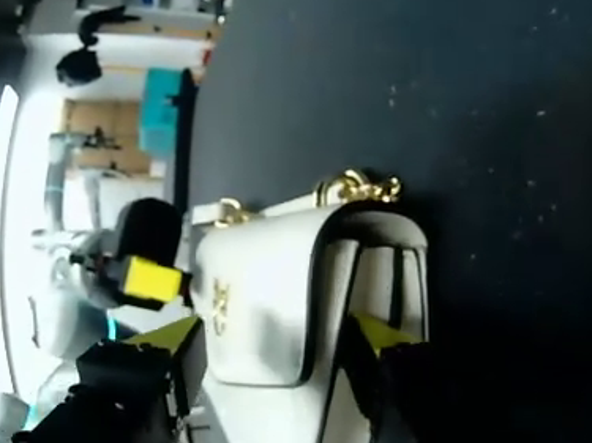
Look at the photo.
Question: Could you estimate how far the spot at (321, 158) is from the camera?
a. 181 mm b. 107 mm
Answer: a. 181 mm

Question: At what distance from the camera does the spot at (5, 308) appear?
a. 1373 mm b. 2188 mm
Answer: b. 2188 mm

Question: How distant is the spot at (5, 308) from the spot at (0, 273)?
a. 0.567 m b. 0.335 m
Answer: b. 0.335 m

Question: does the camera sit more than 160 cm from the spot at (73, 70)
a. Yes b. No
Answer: a. Yes

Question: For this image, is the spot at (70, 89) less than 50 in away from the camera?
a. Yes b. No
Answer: b. No

